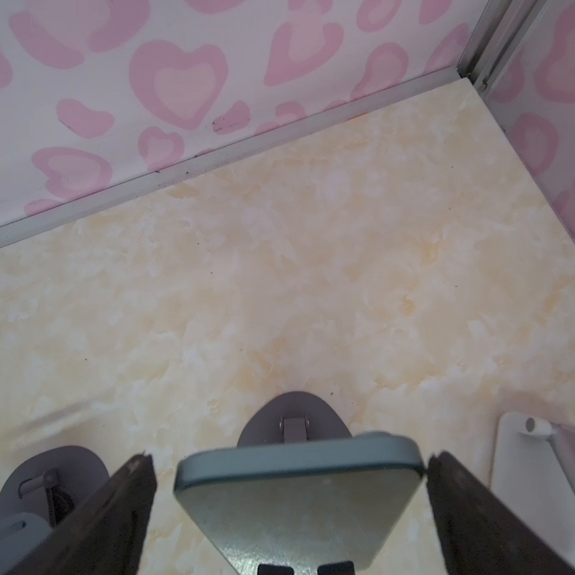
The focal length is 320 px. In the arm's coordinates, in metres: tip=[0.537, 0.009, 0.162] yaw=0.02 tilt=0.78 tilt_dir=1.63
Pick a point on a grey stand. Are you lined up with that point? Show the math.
Grey stand: pixel (295, 418)
Where the gripper would land if it went straight down: (284, 473)
Gap right in the picture ≈ 0.002 m
Gap up in the picture ≈ 0.007 m
Picture right, in the arm's axes = (cos(yaw), sin(yaw)) = (cos(0.02), sin(0.02)) = (1.000, 0.020)
Picture up, in the arm's axes = (-sin(yaw), cos(yaw)) = (-0.020, 1.000)
Move = gap right · picture right + gap up · picture up = 0.002 · (1.000, 0.020) + 0.007 · (-0.020, 1.000) = (0.002, 0.007) m
New position = tip + move = (0.537, 0.009) + (0.002, 0.007) = (0.539, 0.016) m
Length of the move = √(0.002² + 0.007²) = 0.007 m
Lined up (within 0.02 m)? 0.007 < 0.02, so yes
